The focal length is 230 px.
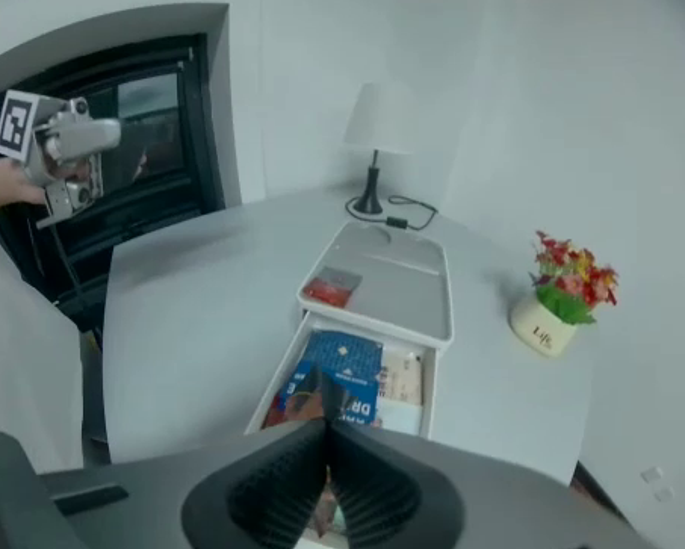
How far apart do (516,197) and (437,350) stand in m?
0.761

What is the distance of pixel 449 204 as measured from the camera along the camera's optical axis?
808mm

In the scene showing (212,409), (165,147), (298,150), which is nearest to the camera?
(212,409)

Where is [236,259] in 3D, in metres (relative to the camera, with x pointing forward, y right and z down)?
(0.470, -0.230, -0.037)

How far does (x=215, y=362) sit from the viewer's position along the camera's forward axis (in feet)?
0.890

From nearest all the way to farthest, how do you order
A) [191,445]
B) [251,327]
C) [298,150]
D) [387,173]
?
[191,445], [251,327], [298,150], [387,173]

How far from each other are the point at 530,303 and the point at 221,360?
52.9 cm

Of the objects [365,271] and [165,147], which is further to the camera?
[165,147]

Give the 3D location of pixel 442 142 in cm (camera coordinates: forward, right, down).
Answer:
(73.6, 35.1, -46.6)

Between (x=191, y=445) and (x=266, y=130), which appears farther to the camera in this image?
(x=266, y=130)

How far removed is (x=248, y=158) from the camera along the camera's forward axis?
2.177 feet

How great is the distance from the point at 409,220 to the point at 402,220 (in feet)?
0.273

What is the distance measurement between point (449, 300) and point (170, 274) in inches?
20.73

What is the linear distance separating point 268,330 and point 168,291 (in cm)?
23.5

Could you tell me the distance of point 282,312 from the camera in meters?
0.361

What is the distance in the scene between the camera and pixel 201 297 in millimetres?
368

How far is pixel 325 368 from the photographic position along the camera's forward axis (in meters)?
0.240

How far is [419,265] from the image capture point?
1.195 ft

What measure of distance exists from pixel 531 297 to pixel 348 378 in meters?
0.380

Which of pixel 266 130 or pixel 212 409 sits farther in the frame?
pixel 266 130

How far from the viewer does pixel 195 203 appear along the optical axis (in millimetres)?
1177

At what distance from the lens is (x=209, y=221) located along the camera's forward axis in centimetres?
61.6

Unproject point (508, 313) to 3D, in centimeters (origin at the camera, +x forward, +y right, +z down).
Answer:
(42.4, 35.3, 7.3)
